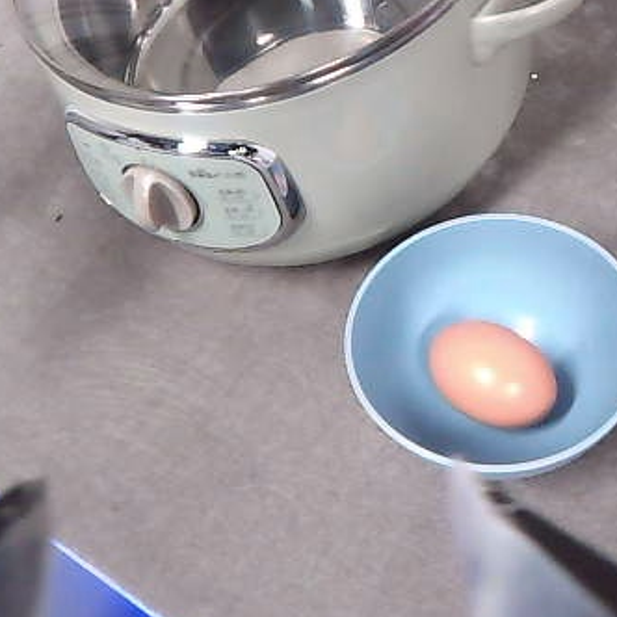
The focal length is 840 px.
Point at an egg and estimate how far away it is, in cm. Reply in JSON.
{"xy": [493, 374], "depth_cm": 35.8}
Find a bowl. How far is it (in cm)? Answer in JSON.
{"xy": [526, 274], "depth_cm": 38.2}
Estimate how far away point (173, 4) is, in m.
0.470
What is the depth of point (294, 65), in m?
0.495
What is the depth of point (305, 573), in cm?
37.2
